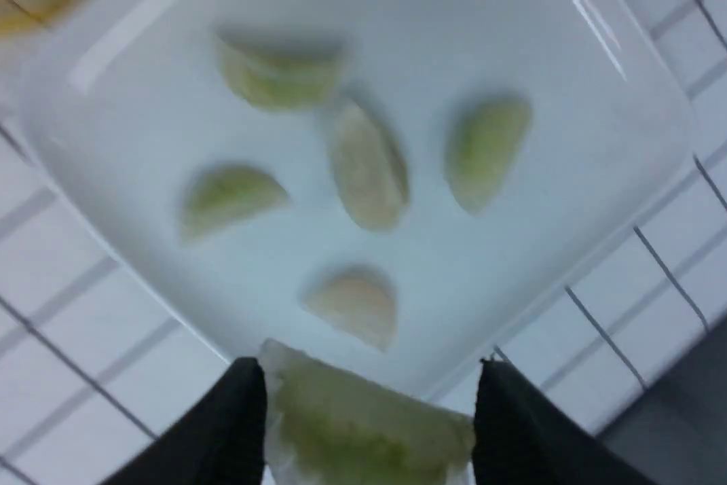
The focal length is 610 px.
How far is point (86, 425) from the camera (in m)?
0.27
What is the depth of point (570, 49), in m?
0.29
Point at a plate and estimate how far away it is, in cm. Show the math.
Position in the image: (136, 119)
Edges: (66, 199), (648, 199)
Apparent size = 648 - 66 = 582 px
True size ≈ 25.6 cm
Distance = focal length × true size / apparent size = 610 × 25.6 / 582 = 26.8 cm
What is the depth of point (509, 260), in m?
0.30
